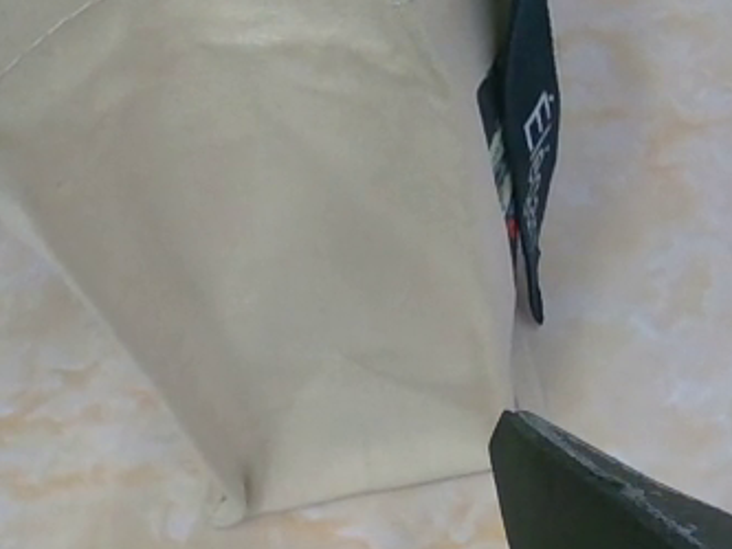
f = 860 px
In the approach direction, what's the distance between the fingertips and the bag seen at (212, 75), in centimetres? 11.7
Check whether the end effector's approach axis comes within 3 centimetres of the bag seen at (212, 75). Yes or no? Yes
